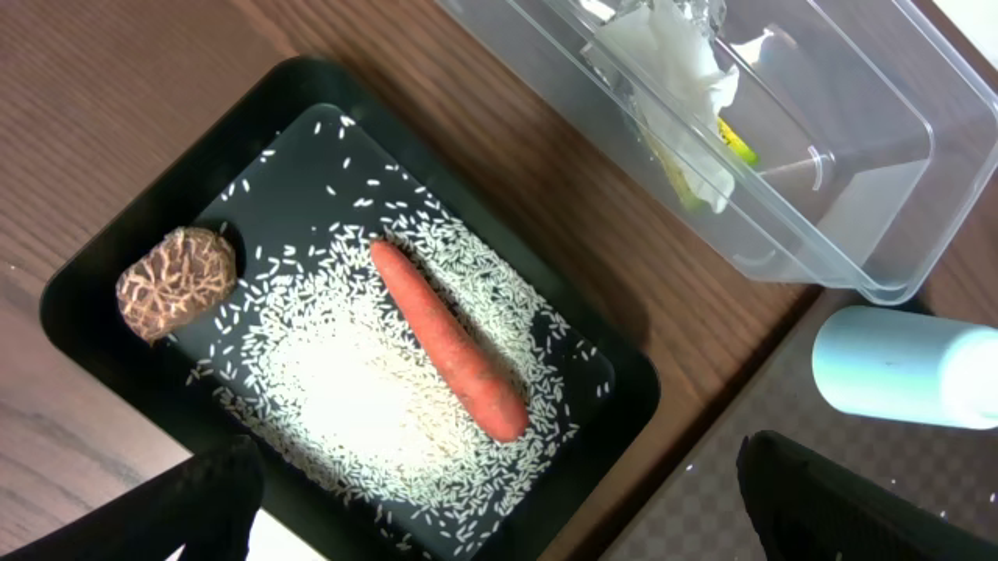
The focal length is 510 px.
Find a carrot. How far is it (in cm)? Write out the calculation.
Position in the image: (476, 381)
Opposite edges: (373, 242), (518, 437)
Size in the image = sqrt((518 - 373)^2 + (437 - 242)^2) = 243 px
True size ≈ 13.6 cm
Distance from the camera = focal length * true size / size in the image = 510 * 13.6 / 243 = 28.5 cm
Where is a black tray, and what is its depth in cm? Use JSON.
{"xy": [141, 371], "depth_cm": 26.4}
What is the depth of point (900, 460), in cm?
36.4
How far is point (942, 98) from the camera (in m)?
0.276
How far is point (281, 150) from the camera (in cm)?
28.5
